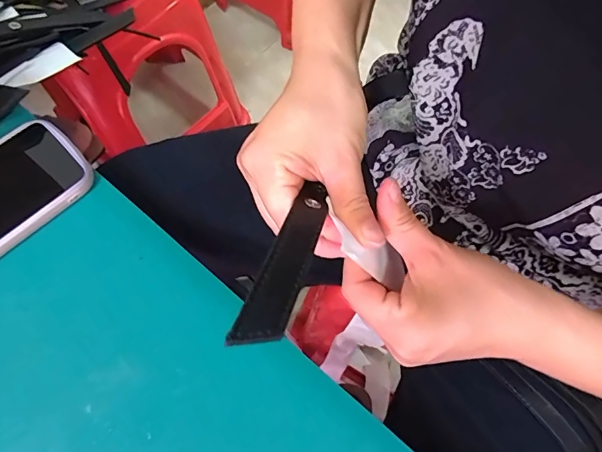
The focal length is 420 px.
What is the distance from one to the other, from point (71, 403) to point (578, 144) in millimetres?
315

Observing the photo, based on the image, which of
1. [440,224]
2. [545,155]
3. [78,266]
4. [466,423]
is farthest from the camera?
[466,423]

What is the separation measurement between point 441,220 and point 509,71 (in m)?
0.161

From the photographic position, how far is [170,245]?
0.301 metres

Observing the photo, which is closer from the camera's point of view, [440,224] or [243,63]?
[440,224]

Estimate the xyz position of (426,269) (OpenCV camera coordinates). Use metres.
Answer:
(0.067, 0.023, 0.228)

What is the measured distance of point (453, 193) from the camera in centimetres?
27.9

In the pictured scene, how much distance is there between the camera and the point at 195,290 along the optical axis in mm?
293

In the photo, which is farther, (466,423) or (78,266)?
(466,423)

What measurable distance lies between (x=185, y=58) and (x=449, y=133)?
4.213 ft

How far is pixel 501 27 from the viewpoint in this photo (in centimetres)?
20.5

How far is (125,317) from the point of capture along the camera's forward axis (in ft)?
0.918

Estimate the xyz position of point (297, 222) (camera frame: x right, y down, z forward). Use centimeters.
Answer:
(-0.2, -0.1, 20.8)

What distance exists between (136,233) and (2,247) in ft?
0.302

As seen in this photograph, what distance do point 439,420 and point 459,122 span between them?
0.352 meters

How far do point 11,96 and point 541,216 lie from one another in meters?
0.402

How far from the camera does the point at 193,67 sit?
1365mm

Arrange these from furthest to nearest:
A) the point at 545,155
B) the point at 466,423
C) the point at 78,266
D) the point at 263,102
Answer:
the point at 263,102 > the point at 466,423 > the point at 78,266 > the point at 545,155

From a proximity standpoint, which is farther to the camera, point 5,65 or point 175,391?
point 5,65

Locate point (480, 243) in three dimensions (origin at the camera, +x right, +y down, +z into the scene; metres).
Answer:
(0.142, 0.014, 0.339)

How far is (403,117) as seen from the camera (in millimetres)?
404

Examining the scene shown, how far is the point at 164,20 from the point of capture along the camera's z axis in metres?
0.821

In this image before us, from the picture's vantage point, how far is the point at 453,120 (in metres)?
0.253
